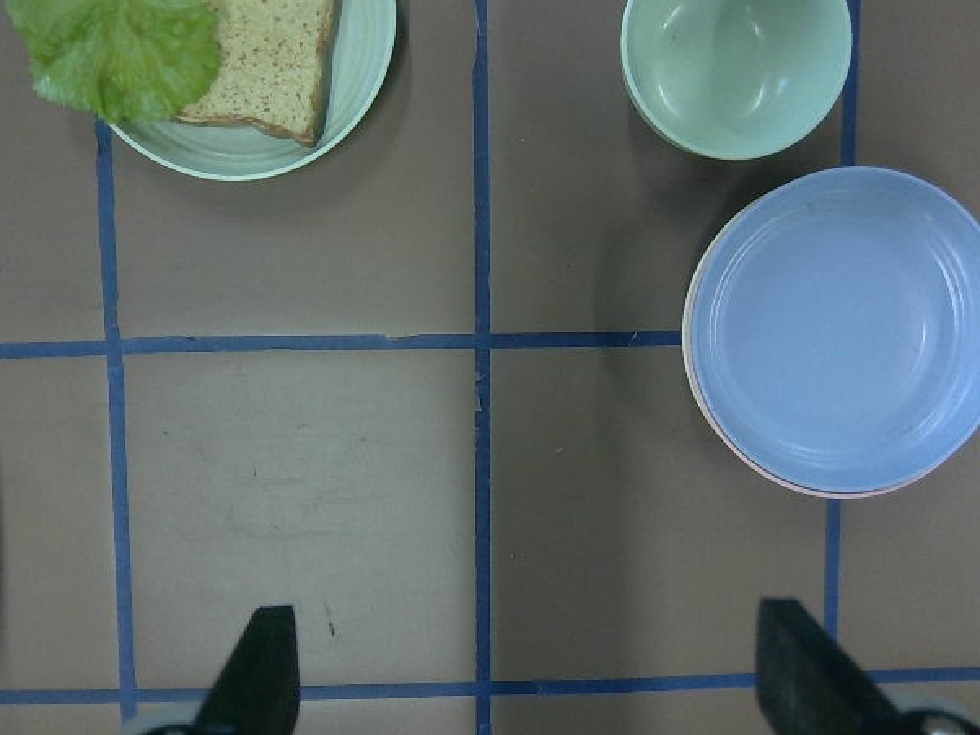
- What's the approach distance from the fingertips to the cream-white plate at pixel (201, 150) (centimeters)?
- roughly 33.5 centimetres
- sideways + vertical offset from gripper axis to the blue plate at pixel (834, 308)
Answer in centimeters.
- 23.2 centimetres to the right; 4.5 centimetres up
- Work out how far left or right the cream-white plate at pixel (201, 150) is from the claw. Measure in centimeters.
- 18.1 centimetres to the left
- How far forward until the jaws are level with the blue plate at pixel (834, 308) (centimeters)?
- roughly 35.2 centimetres
